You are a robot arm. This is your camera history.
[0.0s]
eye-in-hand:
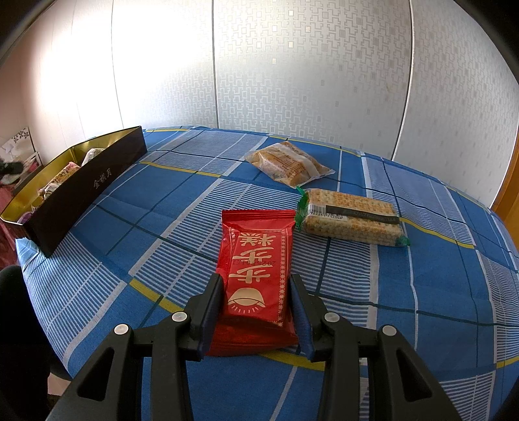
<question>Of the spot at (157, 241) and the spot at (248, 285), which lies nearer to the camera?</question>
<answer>the spot at (248, 285)</answer>
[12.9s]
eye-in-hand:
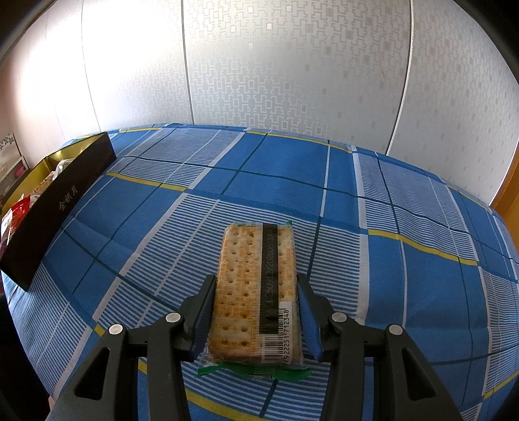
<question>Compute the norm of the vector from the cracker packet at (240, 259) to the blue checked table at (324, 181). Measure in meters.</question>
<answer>about 0.136m</answer>
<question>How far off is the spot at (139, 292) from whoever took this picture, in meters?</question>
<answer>about 0.119m</answer>
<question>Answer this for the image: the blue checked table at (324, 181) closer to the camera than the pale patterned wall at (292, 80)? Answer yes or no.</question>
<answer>yes</answer>
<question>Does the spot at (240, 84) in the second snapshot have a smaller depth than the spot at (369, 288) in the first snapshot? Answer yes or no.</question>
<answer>no</answer>
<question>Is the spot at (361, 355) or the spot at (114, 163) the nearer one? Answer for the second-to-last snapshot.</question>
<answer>the spot at (361, 355)</answer>
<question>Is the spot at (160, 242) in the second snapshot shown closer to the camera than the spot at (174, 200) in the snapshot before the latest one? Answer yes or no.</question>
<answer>yes</answer>
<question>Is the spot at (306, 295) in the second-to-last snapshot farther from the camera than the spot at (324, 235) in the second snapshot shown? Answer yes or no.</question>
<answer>no</answer>
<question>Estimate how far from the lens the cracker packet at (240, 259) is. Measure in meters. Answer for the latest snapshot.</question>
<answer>about 0.118m</answer>
